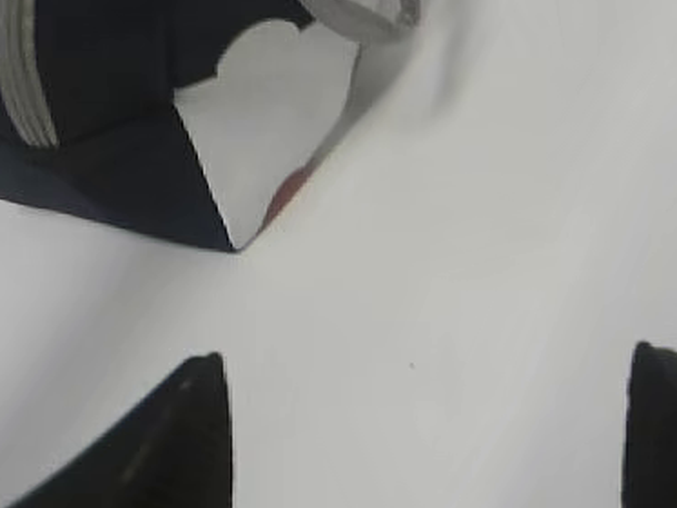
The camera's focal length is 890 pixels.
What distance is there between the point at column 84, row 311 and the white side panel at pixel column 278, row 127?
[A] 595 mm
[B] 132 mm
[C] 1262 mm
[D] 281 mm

B

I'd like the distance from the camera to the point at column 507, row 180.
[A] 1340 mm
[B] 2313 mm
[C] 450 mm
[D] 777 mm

C

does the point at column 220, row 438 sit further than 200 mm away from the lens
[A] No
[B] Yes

A

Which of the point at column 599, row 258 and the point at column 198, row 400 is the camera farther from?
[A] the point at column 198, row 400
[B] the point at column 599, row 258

B

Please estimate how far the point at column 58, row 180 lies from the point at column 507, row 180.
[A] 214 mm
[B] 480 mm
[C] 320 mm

A

